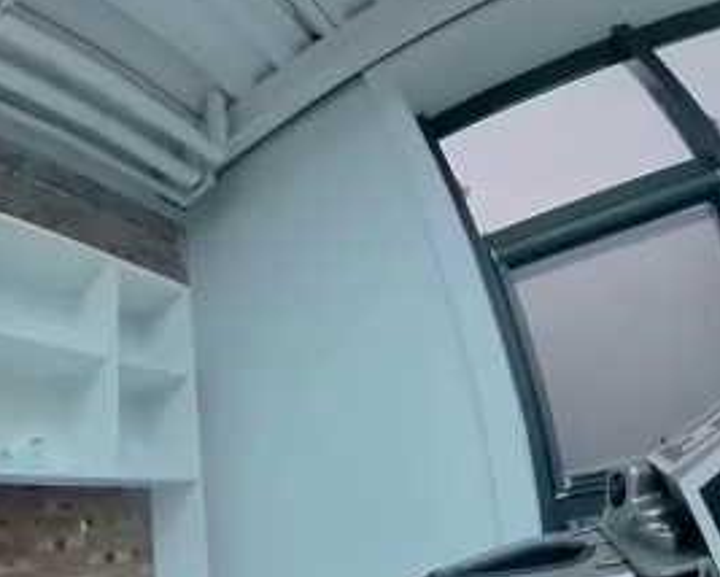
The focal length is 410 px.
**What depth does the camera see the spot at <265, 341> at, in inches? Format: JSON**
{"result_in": 56}

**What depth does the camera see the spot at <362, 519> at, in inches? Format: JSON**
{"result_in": 41}

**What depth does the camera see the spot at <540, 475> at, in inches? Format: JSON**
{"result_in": 43}

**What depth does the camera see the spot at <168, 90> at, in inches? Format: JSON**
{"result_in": 66}

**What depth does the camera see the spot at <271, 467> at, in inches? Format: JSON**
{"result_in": 48}

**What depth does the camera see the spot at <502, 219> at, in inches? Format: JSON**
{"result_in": 61}

